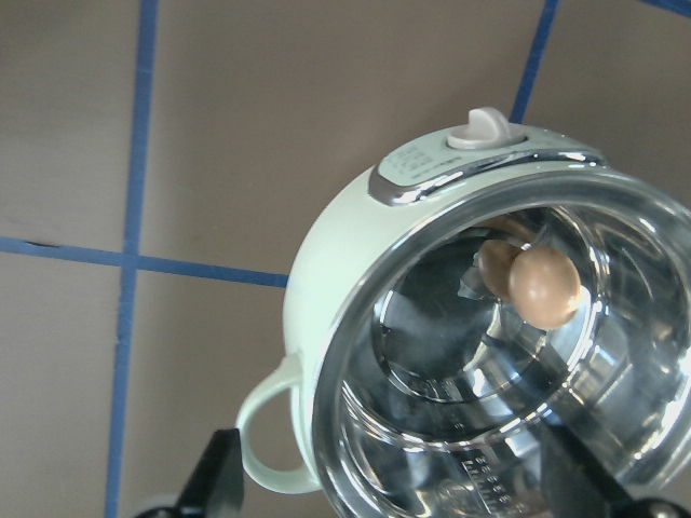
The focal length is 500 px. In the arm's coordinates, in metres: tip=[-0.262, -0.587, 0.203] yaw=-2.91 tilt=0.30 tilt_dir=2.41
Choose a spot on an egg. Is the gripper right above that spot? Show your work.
Egg: pixel (543, 275)
Where the gripper would land: (351, 343)
Error right in the picture ≈ 0.126 m
Error up in the picture ≈ -0.001 m
Picture right, in the arm's axes = (cos(yaw), sin(yaw)) = (cos(-2.91), sin(-2.91)) = (-0.973, -0.230)
Picture up, in the arm's axes = (-sin(yaw), cos(yaw)) = (0.230, -0.973)
Move = error right × picture right + error up × picture up = 0.126 × (-0.973, -0.230) + (-0.001) × (0.230, -0.973) = (-0.123, -0.028) m
Goal = tip + move = (-0.262, -0.587) + (-0.123, -0.028) = (-0.385, -0.615) m
Distance to move = √((-0.123)² + (-0.028)²) = 0.126 m
Lined up (within 0.02 m)? 0.126 ≥ 0.02, so no
